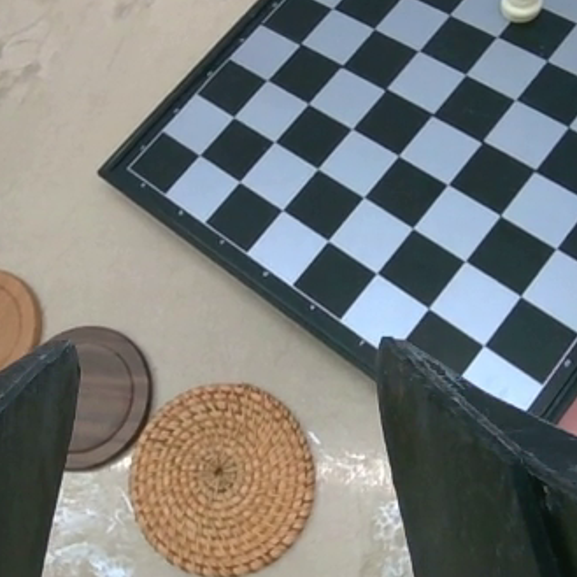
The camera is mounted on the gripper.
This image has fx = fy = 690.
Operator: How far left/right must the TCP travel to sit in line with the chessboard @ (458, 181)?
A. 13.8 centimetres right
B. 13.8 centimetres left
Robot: A
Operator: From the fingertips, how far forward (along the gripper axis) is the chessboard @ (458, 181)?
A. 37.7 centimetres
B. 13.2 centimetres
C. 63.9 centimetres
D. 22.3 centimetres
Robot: D
